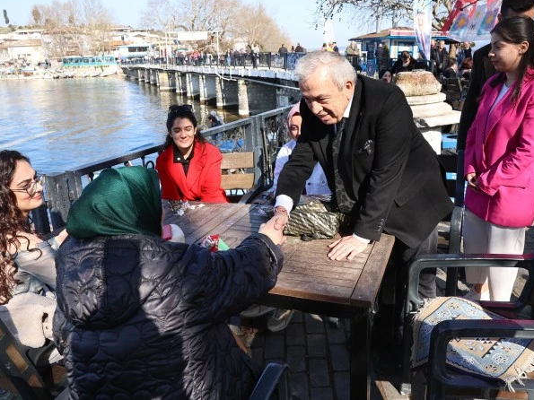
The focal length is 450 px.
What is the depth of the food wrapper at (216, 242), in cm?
209.4
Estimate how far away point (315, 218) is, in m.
2.258
